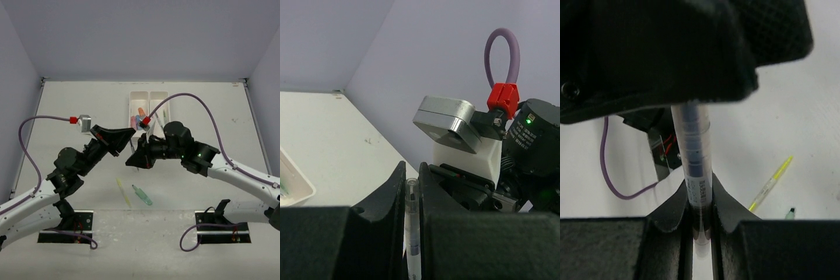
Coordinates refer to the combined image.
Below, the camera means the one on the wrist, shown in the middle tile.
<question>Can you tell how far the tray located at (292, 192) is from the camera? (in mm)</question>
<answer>452 millimeters</answer>
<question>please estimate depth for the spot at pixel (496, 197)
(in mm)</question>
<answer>161 millimeters</answer>
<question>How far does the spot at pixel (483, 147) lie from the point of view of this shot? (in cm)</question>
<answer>15.8 centimeters</answer>
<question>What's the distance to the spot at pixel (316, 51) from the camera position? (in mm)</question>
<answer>728 millimeters</answer>
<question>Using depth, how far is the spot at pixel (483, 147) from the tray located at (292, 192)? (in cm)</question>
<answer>43.0 centimeters</answer>
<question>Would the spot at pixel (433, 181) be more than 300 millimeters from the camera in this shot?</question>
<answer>no</answer>
